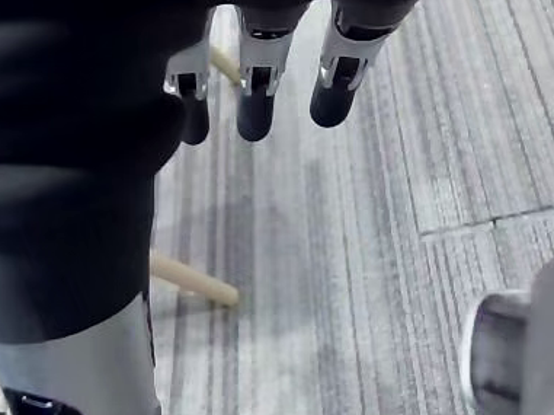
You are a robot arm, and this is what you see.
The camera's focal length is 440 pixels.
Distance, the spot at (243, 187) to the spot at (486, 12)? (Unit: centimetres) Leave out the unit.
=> 32.2
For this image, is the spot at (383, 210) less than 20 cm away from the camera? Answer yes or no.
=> No
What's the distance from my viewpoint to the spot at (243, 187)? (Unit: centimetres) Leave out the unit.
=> 59.6
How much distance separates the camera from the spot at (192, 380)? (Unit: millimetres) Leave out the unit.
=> 523
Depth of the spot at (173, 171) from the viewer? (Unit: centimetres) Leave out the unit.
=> 69.6
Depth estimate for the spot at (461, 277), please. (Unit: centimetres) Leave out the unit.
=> 41.2
